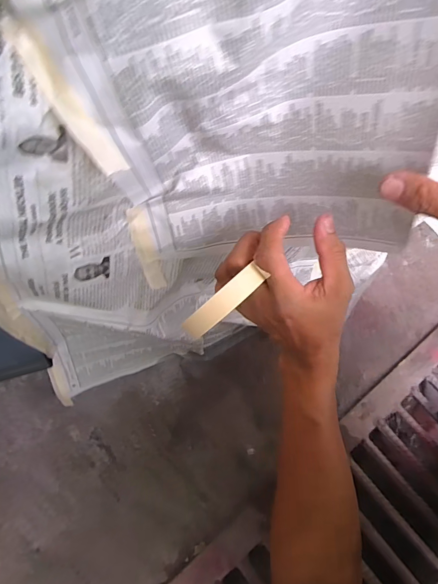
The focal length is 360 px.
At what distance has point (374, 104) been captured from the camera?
0.894 ft

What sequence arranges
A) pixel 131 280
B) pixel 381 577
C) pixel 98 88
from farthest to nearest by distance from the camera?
pixel 381 577 → pixel 131 280 → pixel 98 88

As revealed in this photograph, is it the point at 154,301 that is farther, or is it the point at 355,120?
the point at 154,301

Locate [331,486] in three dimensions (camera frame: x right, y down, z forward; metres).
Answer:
(0.104, 0.180, 0.328)

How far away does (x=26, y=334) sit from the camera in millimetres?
452

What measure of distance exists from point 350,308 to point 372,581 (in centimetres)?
46.5

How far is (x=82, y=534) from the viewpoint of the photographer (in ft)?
1.98

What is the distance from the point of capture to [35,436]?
0.66m

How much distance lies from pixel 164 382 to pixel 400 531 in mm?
481

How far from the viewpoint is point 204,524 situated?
591 mm

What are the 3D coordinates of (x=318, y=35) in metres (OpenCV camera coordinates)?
(0.068, -0.176, 0.252)

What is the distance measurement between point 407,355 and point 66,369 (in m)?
0.64

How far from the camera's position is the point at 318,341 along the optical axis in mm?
325

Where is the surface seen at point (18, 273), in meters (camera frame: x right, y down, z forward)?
(-0.172, -0.015, 0.315)

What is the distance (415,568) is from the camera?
1.907 feet

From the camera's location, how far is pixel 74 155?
26.2 cm

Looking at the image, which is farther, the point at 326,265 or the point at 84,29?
the point at 326,265

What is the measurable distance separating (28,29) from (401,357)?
0.74 meters

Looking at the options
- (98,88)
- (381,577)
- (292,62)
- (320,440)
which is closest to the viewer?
(98,88)

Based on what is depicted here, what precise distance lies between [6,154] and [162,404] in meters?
0.53

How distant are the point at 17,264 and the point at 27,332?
0.581 ft

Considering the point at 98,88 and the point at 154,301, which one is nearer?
the point at 98,88

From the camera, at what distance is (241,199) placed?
1.173 feet
